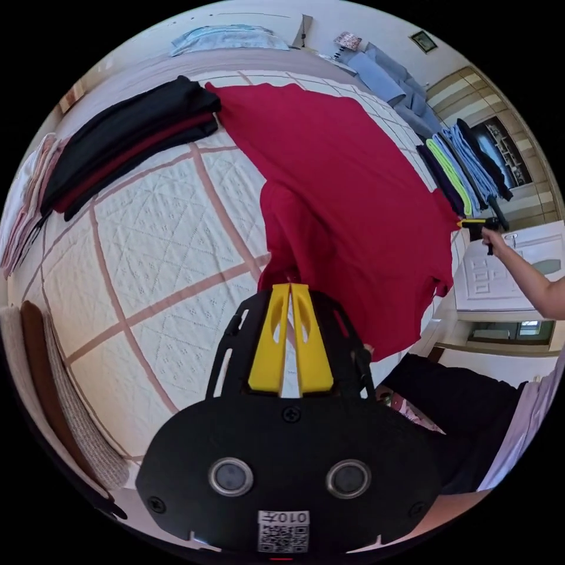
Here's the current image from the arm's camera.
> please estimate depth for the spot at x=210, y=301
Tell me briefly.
Close to 19.3 centimetres.
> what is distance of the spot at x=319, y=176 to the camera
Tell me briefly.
Estimated at 24.0 centimetres.
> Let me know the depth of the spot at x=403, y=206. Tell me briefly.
Roughly 29.6 centimetres from the viewpoint.
